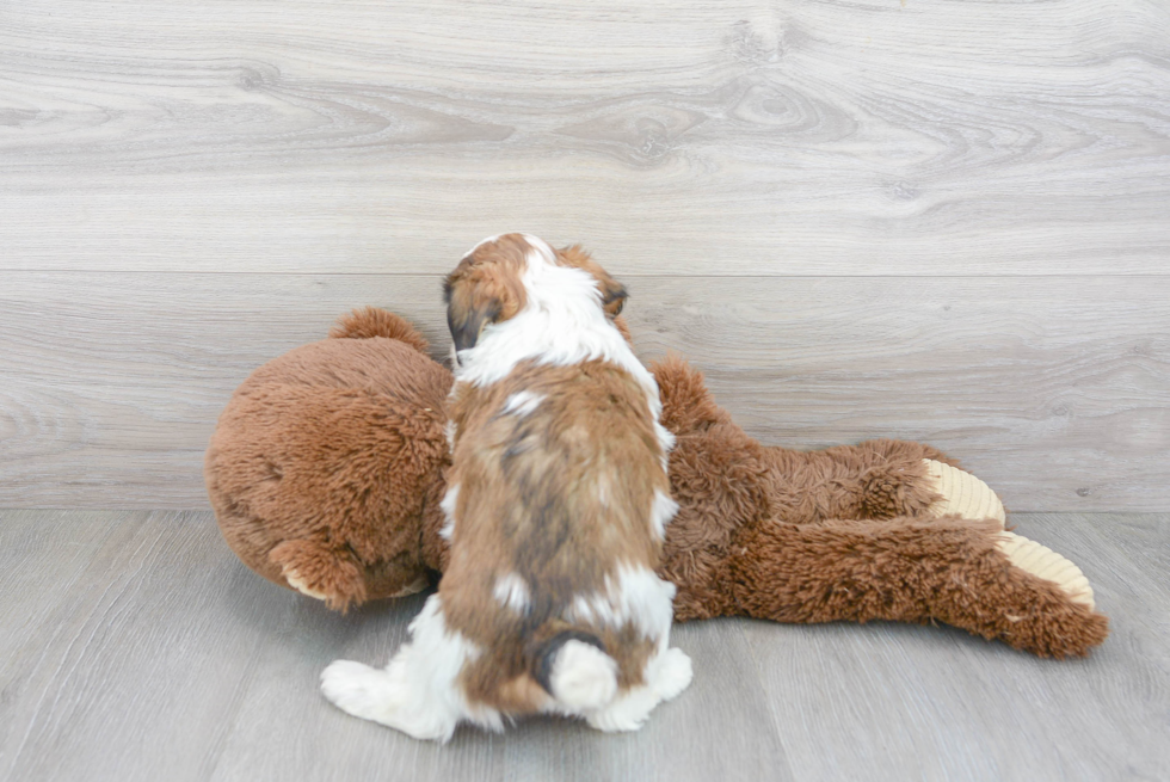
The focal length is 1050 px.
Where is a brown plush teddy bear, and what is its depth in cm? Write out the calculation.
Location: (727, 537)
Edges: (211, 444), (1085, 580)
Size in pixels = √((1085 - 211)² + (580 - 444)²) = 885 px
Actual size ≈ 54.3 cm
Distance from the camera = focal length × actual size / size in pixels = 1050 × 54.3 / 885 = 64.4 cm
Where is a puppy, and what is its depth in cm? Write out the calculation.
Location: (540, 513)
Edges: (518, 714), (568, 248)
Size in pixels = √((568 - 518)² + (714 - 248)²) = 469 px
Actual size ≈ 24.9 cm
Distance from the camera = focal length × actual size / size in pixels = 1050 × 24.9 / 469 = 55.7 cm
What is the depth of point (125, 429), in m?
0.762
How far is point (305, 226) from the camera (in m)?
0.709
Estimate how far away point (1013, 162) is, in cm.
71.4
